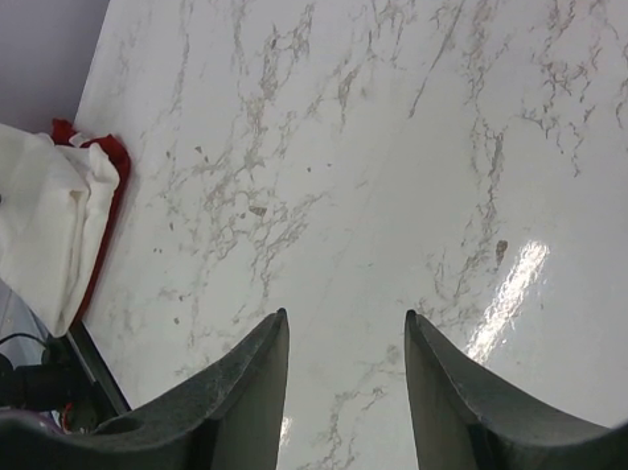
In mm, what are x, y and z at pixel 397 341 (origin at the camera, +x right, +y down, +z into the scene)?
(59, 75, 357)

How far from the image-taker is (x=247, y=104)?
0.51 meters

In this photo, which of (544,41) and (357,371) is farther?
(357,371)

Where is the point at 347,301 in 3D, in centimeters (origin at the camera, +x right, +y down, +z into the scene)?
(2.6, 5.1, 39.3)

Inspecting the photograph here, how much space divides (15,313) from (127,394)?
41.7cm

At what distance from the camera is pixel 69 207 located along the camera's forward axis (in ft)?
2.11

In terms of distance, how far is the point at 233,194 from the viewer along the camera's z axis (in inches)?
20.07

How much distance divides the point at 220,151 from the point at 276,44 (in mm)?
119

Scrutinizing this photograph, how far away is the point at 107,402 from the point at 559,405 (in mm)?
556

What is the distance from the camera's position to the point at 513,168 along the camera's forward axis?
1.017 ft

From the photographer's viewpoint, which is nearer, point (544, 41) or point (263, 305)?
point (544, 41)

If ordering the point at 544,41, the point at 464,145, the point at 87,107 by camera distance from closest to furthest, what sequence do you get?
the point at 544,41 → the point at 464,145 → the point at 87,107

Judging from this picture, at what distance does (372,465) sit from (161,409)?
1.033ft

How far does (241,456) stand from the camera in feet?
0.29

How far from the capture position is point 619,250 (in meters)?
0.26

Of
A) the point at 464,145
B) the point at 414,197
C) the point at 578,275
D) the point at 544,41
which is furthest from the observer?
the point at 414,197

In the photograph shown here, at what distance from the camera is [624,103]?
10.58 inches

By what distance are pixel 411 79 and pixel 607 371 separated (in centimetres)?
23.2

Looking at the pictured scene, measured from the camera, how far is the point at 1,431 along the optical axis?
3.6 centimetres

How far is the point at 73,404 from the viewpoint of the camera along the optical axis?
2.286ft

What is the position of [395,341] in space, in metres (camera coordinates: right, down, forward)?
(0.058, 0.075, 0.358)

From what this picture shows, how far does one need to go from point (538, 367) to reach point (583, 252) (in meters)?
0.07
